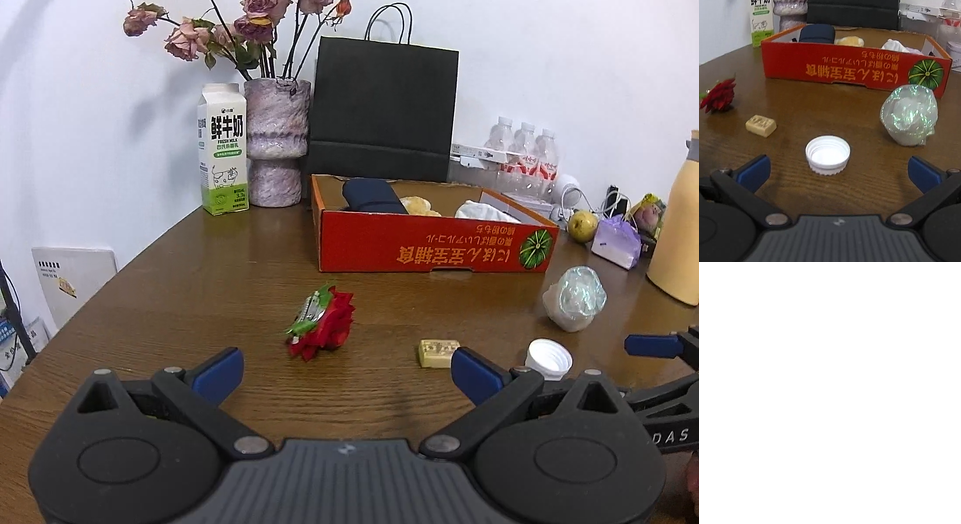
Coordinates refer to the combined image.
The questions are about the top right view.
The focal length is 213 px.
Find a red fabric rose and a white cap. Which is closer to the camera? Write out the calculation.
Red fabric rose: at (719, 97), depth ≈ 25.8 cm
White cap: at (827, 155), depth ≈ 19.0 cm
Compare the depths: 19.0 < 25.8
Answer: white cap
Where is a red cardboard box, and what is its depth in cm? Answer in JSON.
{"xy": [839, 69], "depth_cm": 34.5}
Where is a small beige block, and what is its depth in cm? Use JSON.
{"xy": [761, 125], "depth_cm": 23.2}
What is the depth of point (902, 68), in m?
0.32
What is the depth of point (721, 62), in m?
0.48
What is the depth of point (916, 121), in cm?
19.7
